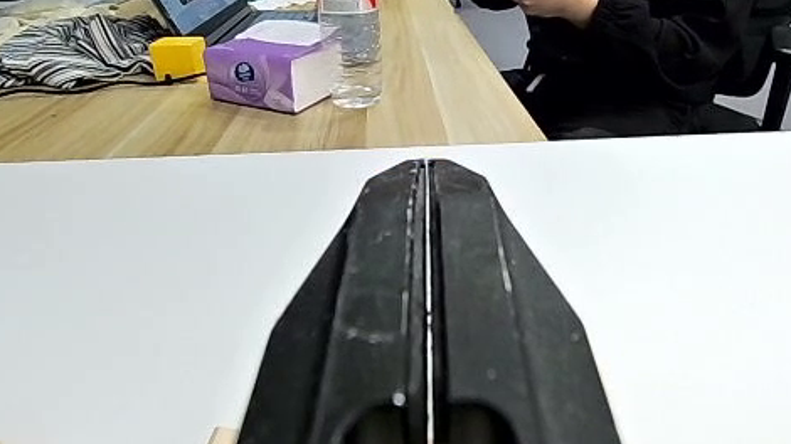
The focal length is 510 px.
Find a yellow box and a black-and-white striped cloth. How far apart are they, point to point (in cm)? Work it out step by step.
Yellow box: at (177, 56), depth ~ 64.7 cm
Black-and-white striped cloth: at (64, 47), depth ~ 68.8 cm
Difference across the image ~ 17.2 cm
Depth difference = 68.8 - 64.7 = 4.1 cm
Distance = sqrt(difference across the image**2 + depth difference**2) = sqrt(17.2**2 + 4.1**2) = 17.7 cm
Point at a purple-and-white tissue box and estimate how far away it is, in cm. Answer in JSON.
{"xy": [271, 63], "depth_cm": 54.0}
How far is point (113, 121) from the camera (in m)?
0.55
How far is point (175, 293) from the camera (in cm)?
28.6
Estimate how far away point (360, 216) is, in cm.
7.4
